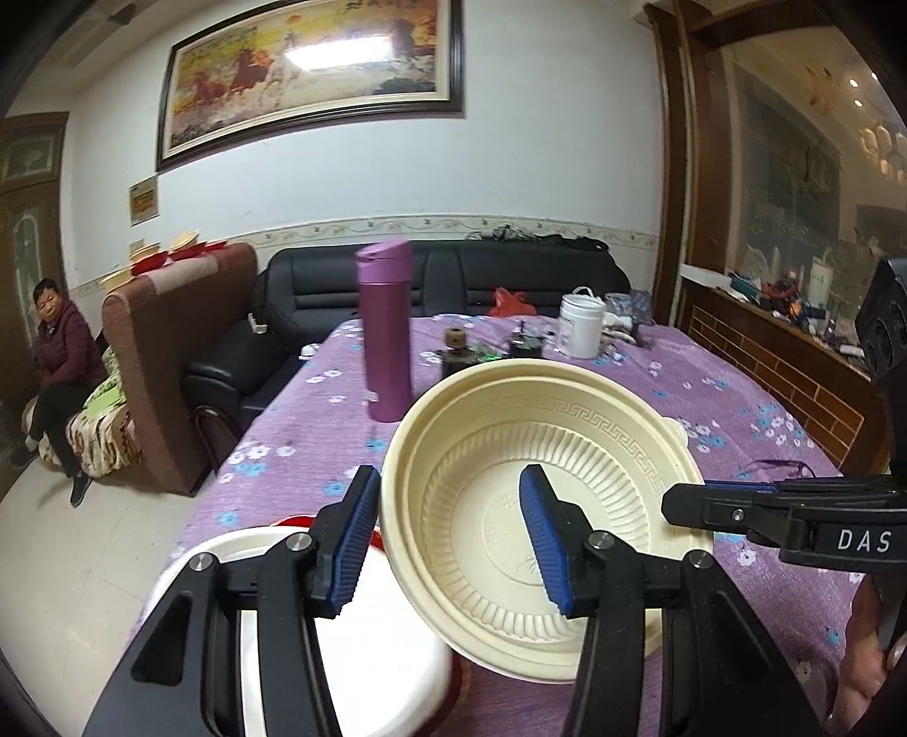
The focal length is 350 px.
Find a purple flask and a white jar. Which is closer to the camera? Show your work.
Purple flask: at (386, 335), depth ≈ 40.1 cm
White jar: at (581, 326), depth ≈ 60.0 cm
Depths: 40.1 < 60.0
Closer: purple flask
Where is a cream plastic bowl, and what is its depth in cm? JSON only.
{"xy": [567, 454], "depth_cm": 17.5}
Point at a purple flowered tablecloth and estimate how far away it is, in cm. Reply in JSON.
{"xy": [318, 420], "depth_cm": 42.8}
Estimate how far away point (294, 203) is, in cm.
154.4
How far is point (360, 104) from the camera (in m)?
1.308
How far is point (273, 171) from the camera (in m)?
1.439
